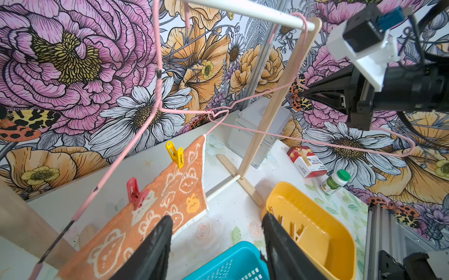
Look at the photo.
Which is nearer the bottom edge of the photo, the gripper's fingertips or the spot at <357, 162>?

The gripper's fingertips

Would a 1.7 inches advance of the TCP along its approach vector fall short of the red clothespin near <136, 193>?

Yes

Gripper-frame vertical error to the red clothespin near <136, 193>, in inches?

2.6 down

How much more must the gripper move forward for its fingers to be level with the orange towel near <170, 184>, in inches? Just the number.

5.7

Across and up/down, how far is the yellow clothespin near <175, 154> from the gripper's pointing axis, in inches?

2.7 to the left, 2.0 down

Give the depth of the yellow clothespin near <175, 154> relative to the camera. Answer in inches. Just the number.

9.8

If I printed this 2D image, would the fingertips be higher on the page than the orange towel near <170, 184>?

No

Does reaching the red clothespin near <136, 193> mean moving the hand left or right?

left

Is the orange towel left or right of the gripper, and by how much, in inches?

3.4 to the left

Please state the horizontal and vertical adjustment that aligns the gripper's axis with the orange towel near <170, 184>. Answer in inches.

3.4 to the left, 4.2 down

